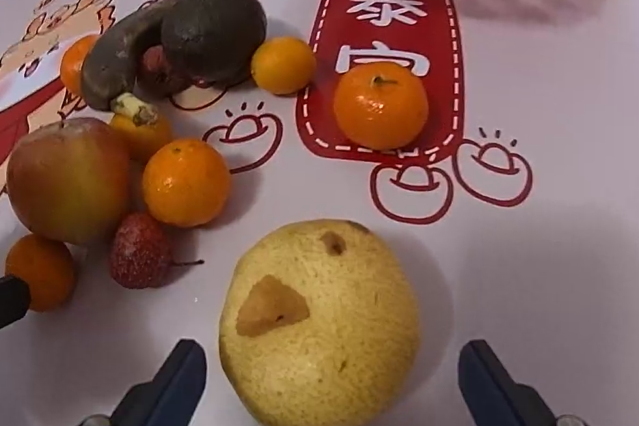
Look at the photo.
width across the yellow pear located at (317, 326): 6 cm
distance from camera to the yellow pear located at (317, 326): 11 cm
